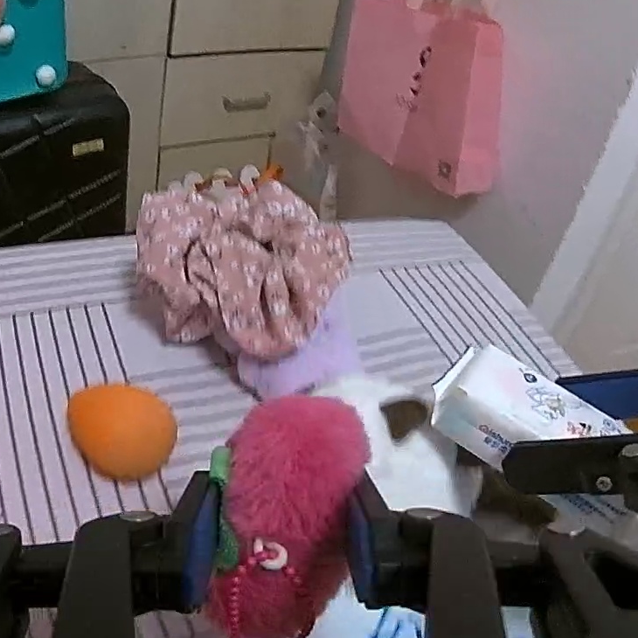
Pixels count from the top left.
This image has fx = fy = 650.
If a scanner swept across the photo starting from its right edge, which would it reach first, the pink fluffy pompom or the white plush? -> the white plush
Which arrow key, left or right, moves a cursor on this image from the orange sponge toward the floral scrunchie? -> right
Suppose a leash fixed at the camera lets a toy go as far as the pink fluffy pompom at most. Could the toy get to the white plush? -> no
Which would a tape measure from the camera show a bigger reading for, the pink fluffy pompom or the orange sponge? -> the orange sponge
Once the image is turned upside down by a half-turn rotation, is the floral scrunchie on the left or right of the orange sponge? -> left
